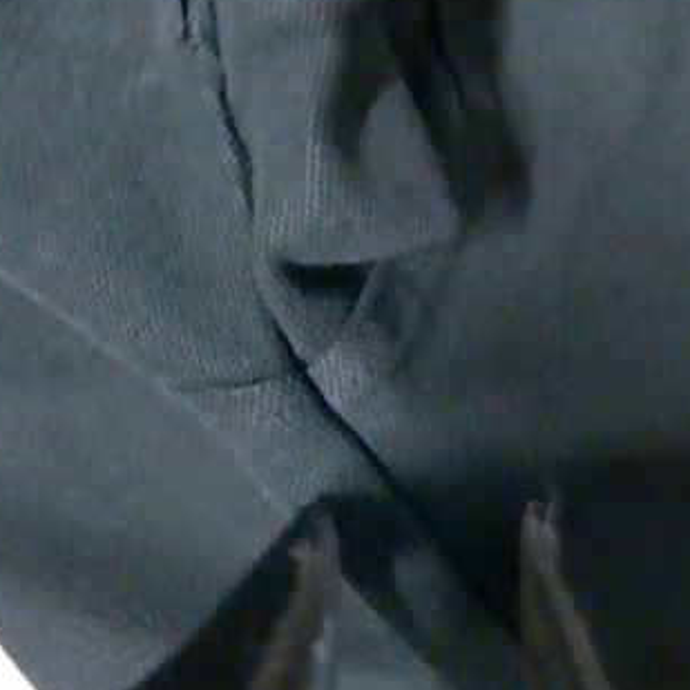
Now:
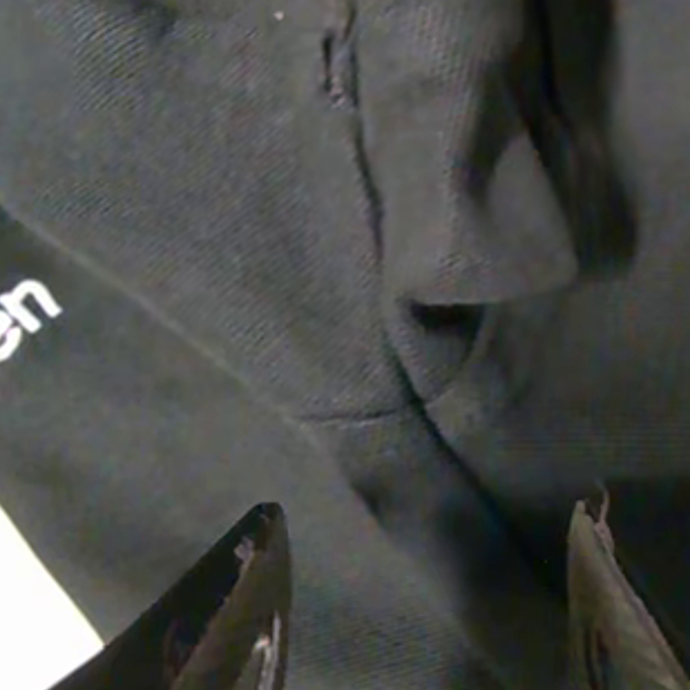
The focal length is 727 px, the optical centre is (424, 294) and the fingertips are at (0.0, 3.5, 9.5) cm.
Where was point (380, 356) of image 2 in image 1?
[256, 320]
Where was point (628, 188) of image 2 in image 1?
[519, 139]
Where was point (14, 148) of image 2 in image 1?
out of view
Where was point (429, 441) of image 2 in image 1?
[313, 406]
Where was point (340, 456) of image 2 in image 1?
[221, 427]
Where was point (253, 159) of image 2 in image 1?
[115, 118]
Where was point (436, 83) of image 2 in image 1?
[294, 27]
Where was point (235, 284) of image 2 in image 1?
[98, 251]
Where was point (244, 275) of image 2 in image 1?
[108, 241]
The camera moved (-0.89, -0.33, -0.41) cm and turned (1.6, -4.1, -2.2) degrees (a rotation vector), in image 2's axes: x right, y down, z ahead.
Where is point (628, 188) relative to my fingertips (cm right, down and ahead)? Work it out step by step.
In image 1: (519, 139)
Lens distortion: small
With the camera's turn undone = (519, 139) rotated by (-1.6, 4.1, 2.2) degrees = (577, 163)
Disparity in x = 577 - 628 = -51 px
Pixels from centre = 577 - 424 = 153 px
Depth = (focal length · move right - pixels from centre · move ahead) / disparity = (727 · (-0.89) - 153 · (-0.41)) / (-51) = (-647.03 - (-62.73)) / (-51) = -584.3 / (-51) = 11.5 cm
Right of the camera = (x - centre x) · depth / focal length = (628 - 424) · 11.5 / 727 = 3.2 cm
Down from the camera = (y - centre y) · depth / focal length = (188 - 294) · 11.5 / 727 = -1.7 cm
Offset = (right, down, depth) - fingertips = (3.2, -1.7, 11.5) - (0.0, 3.5, 9.5) = (3.2, -5.2, 2.0) cm
Would the fingertips close on that exact spot? no
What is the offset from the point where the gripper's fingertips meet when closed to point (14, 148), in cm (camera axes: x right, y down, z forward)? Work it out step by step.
In image 1: out of view, so can't triangulate
Estimated depth ≈ 11.4 cm
Right of the camera = (x - centre x) · depth / focal length = (14 - 424) · 11.4 / 727 = -6.4 cm
Down from the camera = (y - centre y) · depth / focal length = (148 - 294) · 11.4 / 727 = -2.3 cm
Offset = (right, down, depth) - fingertips = (-6.4, -2.3, 11.4) - (0.0, 3.5, 9.5) = (-6.4, -5.8, 1.9) cm
Would the fingertips close on that exact spot? no
